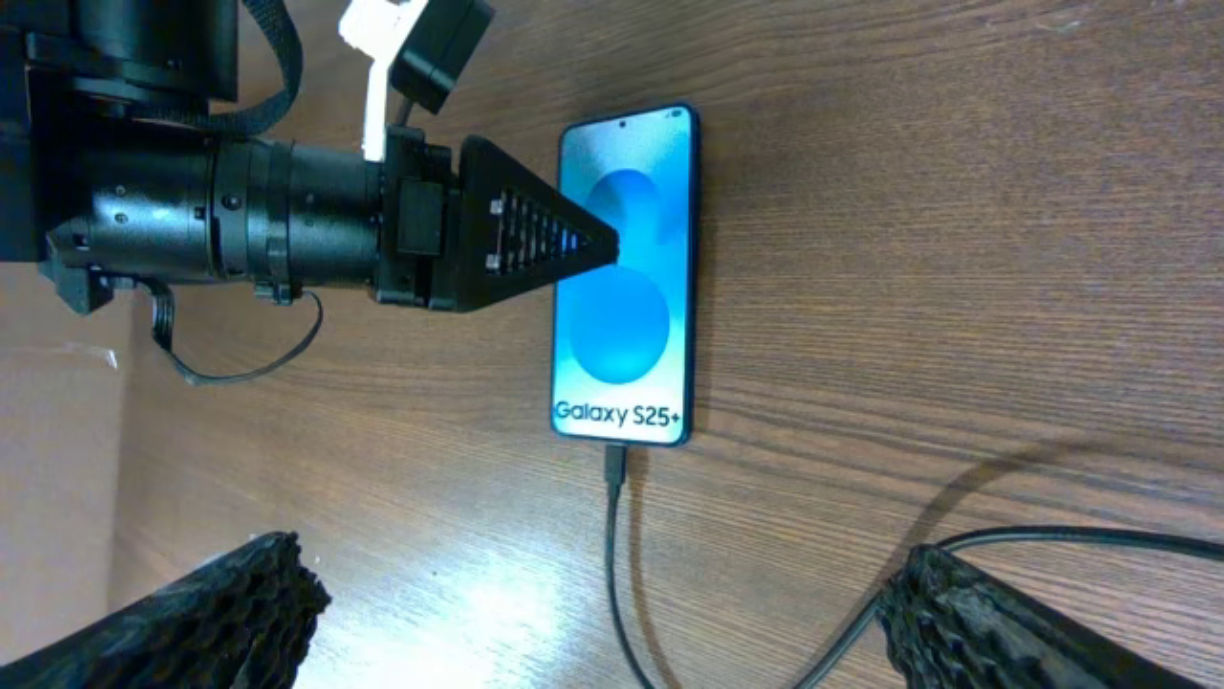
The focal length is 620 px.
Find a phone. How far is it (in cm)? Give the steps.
Pixel: (632, 171)
Endpoints: (620, 441), (631, 114)
Size in the image = √((631 - 620)² + (441 - 114)²) = 327 px
True size ≈ 16.0 cm
Distance = focal length × true size / size in the image = 620 × 16.0 / 327 = 30.3 cm
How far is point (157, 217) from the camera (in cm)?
20.7
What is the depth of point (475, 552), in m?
0.367
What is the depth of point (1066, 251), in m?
0.205
